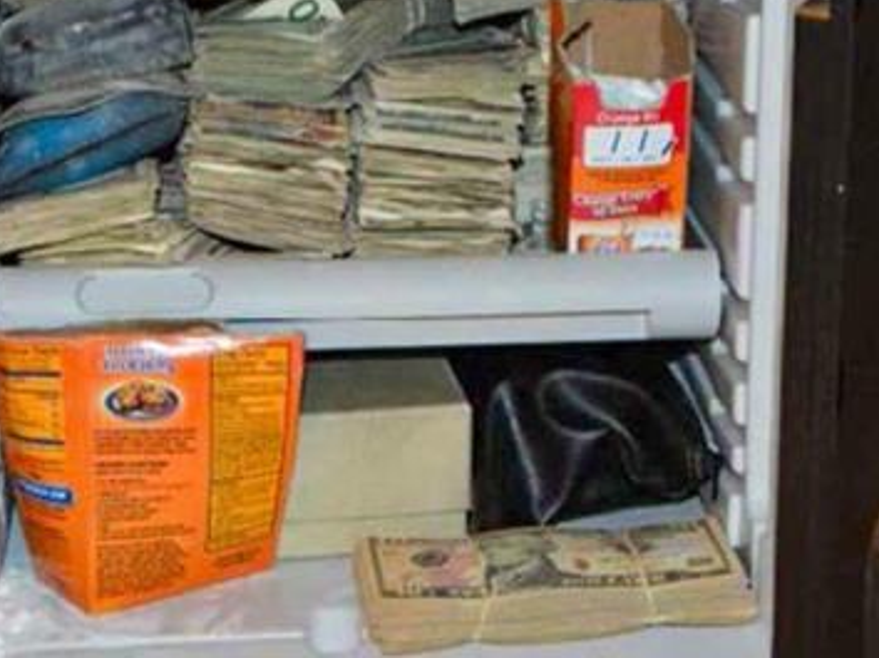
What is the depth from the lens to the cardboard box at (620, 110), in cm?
134.4
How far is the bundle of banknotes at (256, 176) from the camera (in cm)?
136.1
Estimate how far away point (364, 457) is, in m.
1.39
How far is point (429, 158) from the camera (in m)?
1.37
